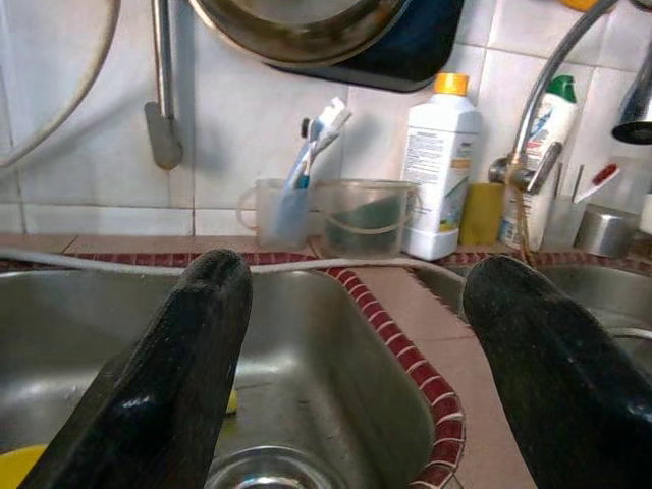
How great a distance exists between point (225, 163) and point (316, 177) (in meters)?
0.119

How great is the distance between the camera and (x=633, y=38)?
2.040 feet

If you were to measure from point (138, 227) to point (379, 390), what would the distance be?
1.170 feet

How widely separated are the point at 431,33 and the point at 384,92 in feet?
0.296

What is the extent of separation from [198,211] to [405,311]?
297 mm

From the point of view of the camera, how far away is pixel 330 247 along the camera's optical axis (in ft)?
1.581

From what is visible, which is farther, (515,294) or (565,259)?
(565,259)

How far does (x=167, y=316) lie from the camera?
0.068 m

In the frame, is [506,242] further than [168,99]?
Yes

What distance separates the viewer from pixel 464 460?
0.221 meters

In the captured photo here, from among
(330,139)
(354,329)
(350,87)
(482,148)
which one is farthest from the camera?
(482,148)

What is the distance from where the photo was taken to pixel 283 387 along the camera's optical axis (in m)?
0.492

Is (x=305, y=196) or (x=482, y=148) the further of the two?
(x=482, y=148)

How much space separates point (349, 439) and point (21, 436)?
12.60 inches

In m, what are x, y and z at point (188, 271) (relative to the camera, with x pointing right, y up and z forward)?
(-0.030, -0.006, 0.086)

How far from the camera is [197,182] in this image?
51.5 cm

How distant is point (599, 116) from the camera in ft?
2.118

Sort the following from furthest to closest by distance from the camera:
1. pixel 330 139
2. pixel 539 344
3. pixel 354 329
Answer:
pixel 330 139, pixel 354 329, pixel 539 344

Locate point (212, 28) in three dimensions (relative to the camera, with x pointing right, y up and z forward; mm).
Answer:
(-129, 235, 450)

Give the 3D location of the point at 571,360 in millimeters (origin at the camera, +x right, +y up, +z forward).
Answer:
(38, -19, 64)

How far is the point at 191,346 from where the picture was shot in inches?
2.49

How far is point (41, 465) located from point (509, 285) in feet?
0.281

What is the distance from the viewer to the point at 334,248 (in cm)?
47.7
